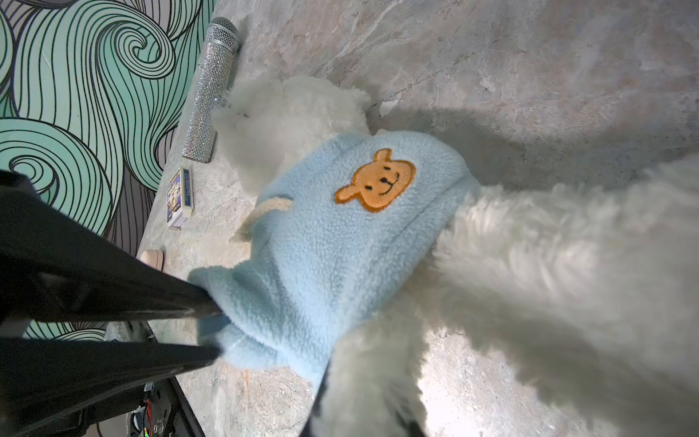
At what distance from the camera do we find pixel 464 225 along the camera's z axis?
85 millimetres

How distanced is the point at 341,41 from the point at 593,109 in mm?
251

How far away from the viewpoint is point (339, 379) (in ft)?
0.23

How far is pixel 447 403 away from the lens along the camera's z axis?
161 mm

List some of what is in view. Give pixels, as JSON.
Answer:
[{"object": "teddy bear", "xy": [548, 245]}]

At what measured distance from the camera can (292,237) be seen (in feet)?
0.39

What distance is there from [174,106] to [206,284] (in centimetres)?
66.1

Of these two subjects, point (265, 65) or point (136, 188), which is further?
point (136, 188)

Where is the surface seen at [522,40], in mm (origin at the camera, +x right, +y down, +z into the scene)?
(116, -116, 175)

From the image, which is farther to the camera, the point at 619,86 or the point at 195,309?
the point at 619,86

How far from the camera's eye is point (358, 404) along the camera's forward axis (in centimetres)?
6.3

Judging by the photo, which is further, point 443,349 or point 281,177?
point 443,349

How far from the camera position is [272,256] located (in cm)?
12.1

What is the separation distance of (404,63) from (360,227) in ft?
0.62

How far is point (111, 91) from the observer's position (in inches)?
19.81

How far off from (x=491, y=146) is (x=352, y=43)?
0.20m

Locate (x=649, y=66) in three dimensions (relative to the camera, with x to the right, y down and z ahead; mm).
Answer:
(160, -77, 135)

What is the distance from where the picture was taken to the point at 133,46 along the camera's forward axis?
0.51 meters
